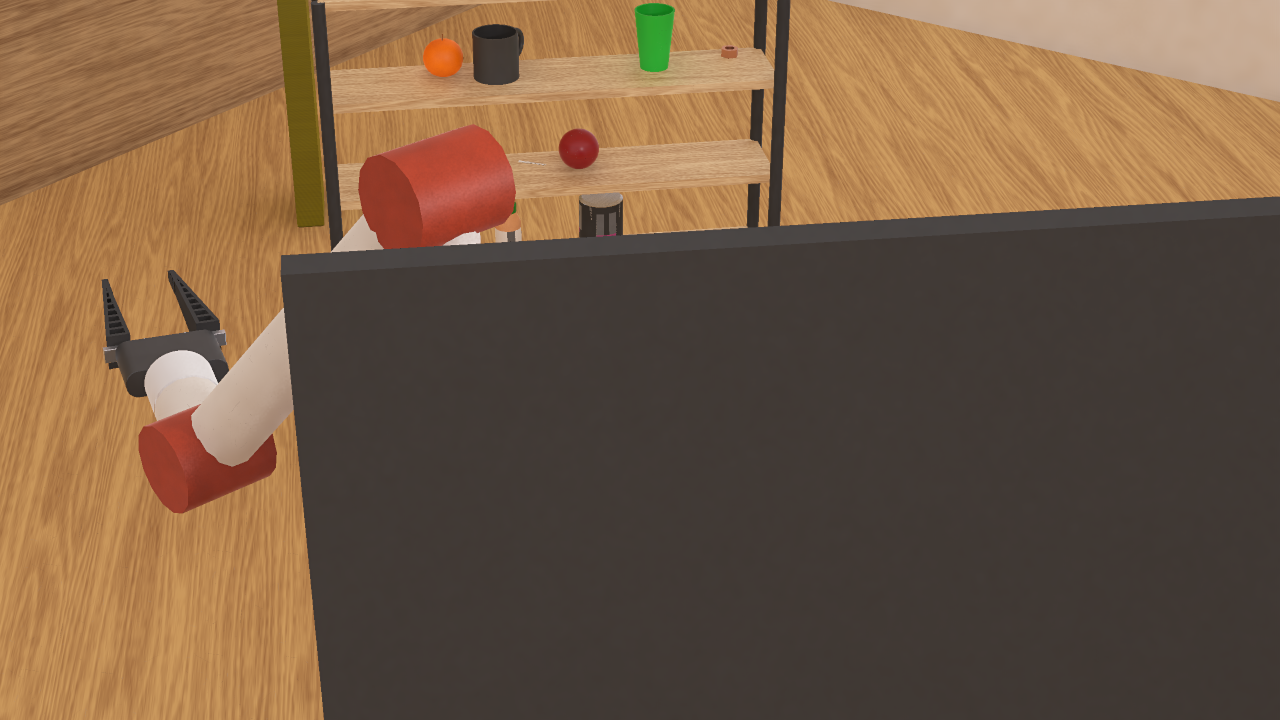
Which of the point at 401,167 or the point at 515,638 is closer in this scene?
the point at 515,638

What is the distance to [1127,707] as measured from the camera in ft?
3.445

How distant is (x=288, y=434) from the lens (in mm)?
3391

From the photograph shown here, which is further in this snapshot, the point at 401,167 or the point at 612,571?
the point at 401,167

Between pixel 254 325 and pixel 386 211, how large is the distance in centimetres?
250.0

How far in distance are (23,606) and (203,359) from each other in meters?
1.517

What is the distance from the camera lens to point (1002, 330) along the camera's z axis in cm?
91.7

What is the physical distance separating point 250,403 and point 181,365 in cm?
15.9

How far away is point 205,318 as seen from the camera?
65.93 inches

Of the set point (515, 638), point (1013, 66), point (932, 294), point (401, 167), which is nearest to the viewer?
point (932, 294)

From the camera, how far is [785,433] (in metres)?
0.928

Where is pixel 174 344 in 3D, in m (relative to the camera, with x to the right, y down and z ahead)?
(-0.399, -0.013, 1.632)

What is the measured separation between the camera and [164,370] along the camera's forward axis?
61.96 inches

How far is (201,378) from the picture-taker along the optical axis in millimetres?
1564

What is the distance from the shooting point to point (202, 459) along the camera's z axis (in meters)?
1.477

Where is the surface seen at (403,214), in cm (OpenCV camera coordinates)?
(-16.1, -9.9, 129.7)

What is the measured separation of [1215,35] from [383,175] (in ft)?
12.967

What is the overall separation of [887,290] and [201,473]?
0.749 m

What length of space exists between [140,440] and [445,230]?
368 millimetres

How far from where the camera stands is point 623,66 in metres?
3.106

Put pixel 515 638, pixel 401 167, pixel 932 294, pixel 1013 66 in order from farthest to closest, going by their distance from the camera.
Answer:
pixel 1013 66, pixel 401 167, pixel 515 638, pixel 932 294

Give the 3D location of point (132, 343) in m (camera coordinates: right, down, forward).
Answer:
(-0.435, -0.014, 1.630)

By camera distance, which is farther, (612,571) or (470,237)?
(470,237)
